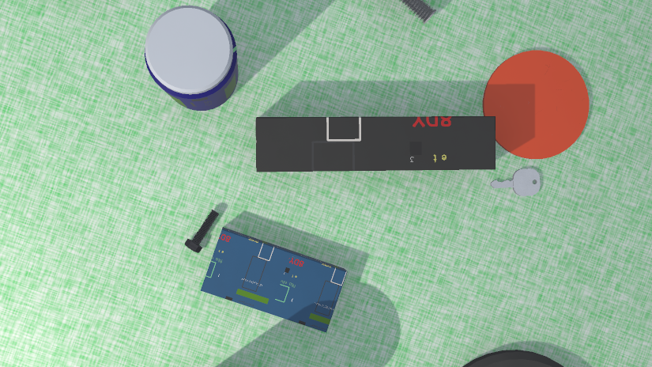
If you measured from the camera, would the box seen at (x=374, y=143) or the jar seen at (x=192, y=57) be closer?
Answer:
jar
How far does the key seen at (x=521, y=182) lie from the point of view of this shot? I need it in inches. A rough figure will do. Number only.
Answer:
27
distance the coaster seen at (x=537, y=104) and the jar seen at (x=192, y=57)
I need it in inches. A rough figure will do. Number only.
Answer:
13
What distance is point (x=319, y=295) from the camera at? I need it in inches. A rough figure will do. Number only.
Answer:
26
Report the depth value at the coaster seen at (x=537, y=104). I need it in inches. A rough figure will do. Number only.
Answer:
27
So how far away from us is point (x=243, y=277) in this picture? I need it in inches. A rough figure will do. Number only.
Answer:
25
